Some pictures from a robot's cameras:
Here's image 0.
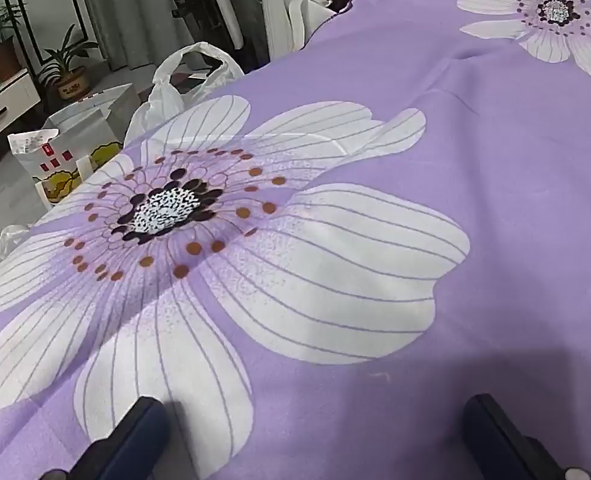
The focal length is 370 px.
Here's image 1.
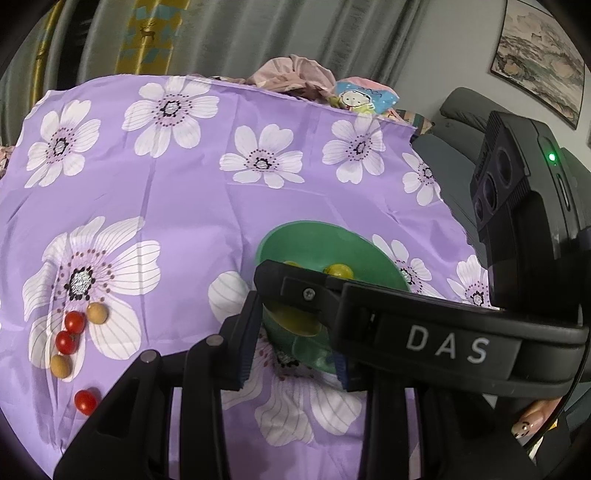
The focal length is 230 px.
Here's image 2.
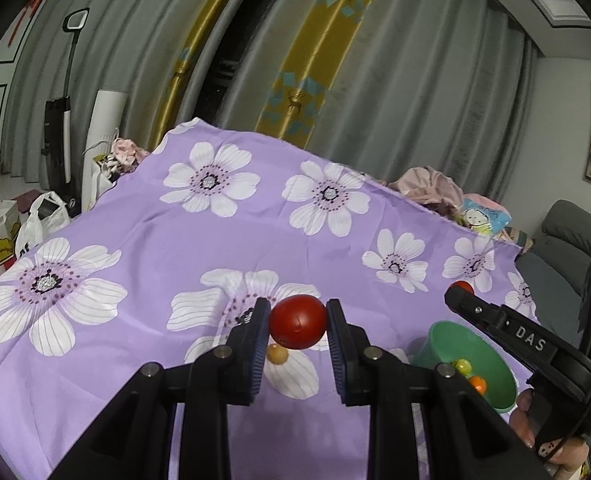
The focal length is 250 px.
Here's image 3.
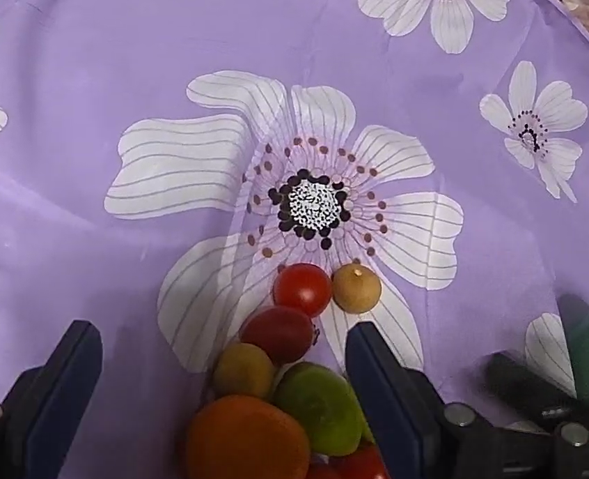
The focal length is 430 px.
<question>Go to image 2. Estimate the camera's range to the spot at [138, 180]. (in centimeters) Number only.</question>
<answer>53.5</answer>
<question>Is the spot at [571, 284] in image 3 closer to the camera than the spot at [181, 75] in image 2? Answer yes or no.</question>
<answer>yes</answer>
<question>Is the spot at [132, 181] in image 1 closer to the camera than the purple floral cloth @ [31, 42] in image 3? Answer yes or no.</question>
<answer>no</answer>
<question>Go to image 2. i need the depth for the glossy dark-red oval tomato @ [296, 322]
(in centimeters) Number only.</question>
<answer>10.6</answer>
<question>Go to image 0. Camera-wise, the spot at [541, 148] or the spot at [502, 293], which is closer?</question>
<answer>spot at [502, 293]</answer>
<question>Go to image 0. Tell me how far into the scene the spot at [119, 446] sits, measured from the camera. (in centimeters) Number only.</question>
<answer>7.3</answer>
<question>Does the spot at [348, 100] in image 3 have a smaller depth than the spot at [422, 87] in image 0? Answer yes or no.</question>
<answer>no</answer>
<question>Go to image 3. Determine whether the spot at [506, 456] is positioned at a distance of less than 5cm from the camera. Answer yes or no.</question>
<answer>no</answer>
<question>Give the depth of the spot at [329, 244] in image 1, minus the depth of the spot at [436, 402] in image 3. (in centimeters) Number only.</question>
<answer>25.4</answer>
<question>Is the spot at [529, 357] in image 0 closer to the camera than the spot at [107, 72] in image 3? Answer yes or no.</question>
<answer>yes</answer>
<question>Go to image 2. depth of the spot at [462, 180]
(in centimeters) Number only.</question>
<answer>110.4</answer>
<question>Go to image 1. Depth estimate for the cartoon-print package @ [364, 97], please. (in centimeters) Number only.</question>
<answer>60.2</answer>
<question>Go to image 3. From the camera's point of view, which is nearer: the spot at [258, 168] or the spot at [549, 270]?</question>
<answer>spot at [258, 168]</answer>
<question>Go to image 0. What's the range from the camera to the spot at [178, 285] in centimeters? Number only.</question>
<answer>13.5</answer>
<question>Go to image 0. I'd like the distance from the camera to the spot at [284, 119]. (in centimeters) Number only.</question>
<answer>20.8</answer>
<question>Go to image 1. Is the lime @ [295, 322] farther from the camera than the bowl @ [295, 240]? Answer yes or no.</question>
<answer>no</answer>
